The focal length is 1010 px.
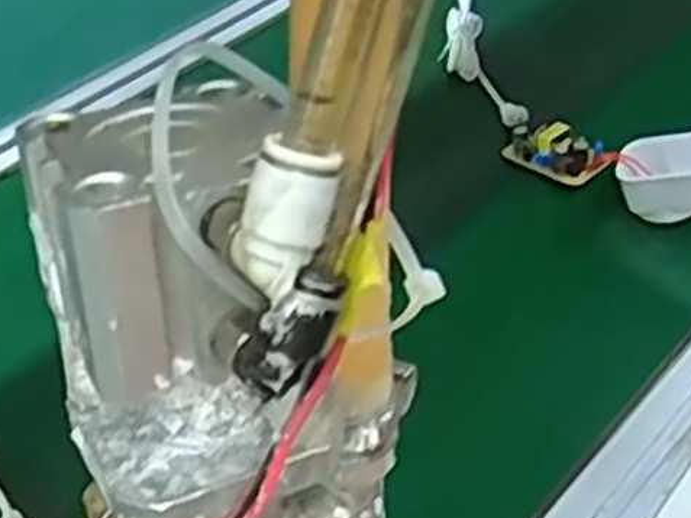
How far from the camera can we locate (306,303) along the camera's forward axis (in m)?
0.127

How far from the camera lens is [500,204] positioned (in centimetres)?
67.8

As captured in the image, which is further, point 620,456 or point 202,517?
point 620,456

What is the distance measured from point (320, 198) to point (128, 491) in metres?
0.064

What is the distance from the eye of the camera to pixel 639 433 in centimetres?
51.1

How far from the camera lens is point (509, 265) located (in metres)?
0.709

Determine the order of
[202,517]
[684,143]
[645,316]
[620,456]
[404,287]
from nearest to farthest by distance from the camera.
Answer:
[202,517], [404,287], [620,456], [684,143], [645,316]

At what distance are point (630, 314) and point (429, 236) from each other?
0.148 meters

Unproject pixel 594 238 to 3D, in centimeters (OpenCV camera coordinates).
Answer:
(15.8, -1.4, 64.4)

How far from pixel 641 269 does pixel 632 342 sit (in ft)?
0.269

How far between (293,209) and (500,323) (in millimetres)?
652

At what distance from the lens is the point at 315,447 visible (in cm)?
16.2

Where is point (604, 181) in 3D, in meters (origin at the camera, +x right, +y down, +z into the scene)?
(0.157, -0.047, 0.614)

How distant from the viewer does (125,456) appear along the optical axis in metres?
0.162

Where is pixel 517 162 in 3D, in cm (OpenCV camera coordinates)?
(11.2, -6.3, 65.5)

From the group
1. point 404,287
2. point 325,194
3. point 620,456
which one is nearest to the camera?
point 325,194

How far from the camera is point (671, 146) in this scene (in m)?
0.607

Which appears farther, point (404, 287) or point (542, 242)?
point (542, 242)

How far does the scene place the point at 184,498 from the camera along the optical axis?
0.154 m

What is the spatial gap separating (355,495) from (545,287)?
0.534 metres

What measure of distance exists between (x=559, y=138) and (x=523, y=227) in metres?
0.069

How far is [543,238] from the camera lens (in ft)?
2.202

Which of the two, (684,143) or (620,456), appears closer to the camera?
(620,456)
